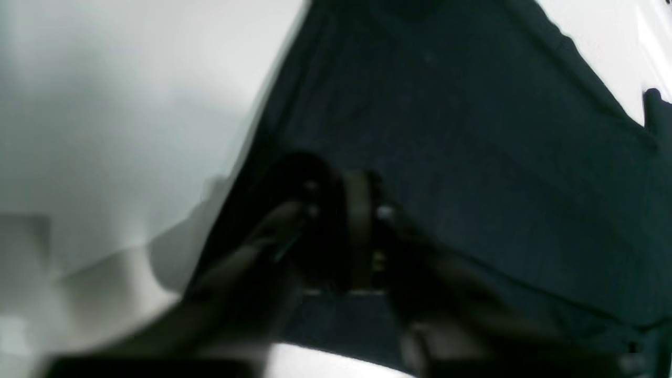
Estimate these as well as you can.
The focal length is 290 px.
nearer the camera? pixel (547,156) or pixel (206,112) pixel (206,112)
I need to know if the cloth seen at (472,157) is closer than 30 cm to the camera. Yes
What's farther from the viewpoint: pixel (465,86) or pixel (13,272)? pixel (465,86)
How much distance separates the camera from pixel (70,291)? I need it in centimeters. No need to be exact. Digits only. 12
